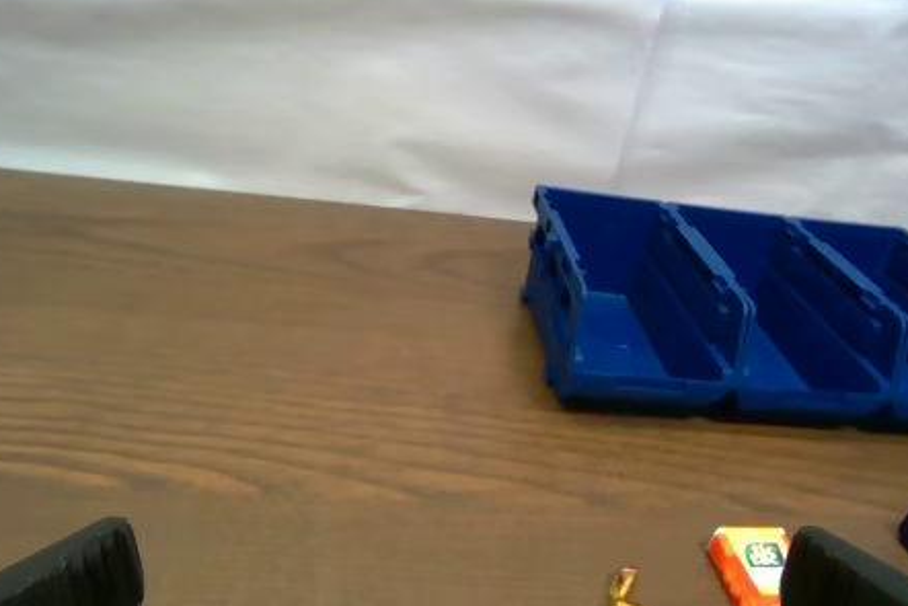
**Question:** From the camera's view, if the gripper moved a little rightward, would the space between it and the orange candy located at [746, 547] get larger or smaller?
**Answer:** smaller

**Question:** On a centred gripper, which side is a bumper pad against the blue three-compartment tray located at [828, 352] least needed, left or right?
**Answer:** left

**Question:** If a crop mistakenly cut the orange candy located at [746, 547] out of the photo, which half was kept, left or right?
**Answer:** left

